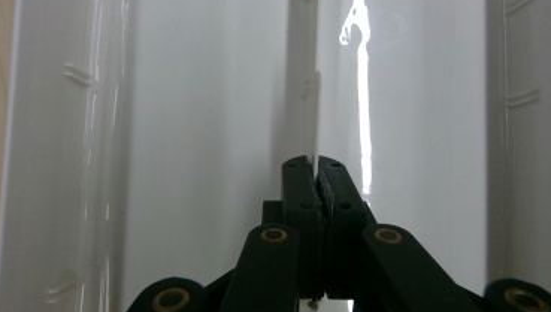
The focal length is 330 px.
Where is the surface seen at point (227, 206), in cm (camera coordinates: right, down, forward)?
(-2.9, 3.1, 19.9)

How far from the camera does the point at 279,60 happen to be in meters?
0.203

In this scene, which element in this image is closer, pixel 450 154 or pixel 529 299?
pixel 529 299

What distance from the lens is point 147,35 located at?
0.201m

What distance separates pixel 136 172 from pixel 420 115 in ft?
0.590

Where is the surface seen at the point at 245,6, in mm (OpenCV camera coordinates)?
(-19, -93, 204)

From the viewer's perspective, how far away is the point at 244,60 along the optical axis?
0.202 m

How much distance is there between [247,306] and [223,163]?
14.8 cm

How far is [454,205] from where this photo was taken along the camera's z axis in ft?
0.661

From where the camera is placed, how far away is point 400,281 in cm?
6.3

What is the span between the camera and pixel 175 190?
19.9 centimetres

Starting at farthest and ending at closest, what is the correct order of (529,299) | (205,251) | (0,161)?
1. (0,161)
2. (205,251)
3. (529,299)

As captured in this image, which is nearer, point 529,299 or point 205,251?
point 529,299

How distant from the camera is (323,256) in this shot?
0.290ft

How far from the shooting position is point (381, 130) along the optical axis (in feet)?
0.662

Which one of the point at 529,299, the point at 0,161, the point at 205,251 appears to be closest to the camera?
the point at 529,299

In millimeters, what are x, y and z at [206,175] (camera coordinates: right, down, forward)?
(-42, 12, 200)

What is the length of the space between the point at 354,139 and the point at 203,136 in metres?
0.093

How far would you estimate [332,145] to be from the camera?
0.199 metres

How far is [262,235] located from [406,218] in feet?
0.487

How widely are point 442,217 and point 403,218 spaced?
0.084 ft

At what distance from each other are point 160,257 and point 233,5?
0.162 metres

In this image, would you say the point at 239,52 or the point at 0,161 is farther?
the point at 0,161
